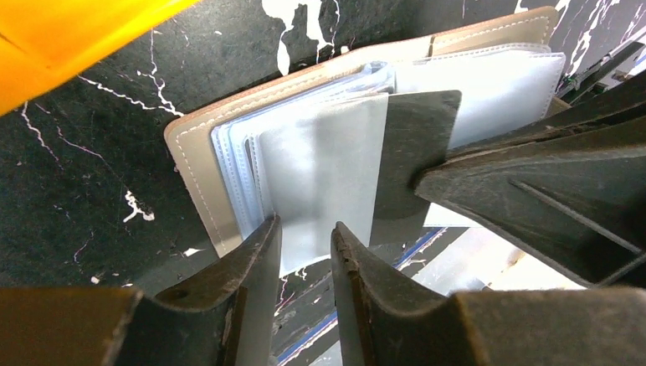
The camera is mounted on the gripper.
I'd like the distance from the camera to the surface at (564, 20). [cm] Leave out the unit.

24

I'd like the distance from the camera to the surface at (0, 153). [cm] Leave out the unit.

8

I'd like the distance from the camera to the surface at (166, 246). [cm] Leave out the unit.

13

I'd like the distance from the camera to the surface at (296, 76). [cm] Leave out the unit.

12

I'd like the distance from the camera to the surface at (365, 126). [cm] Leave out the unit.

14

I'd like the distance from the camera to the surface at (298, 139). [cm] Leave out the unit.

13

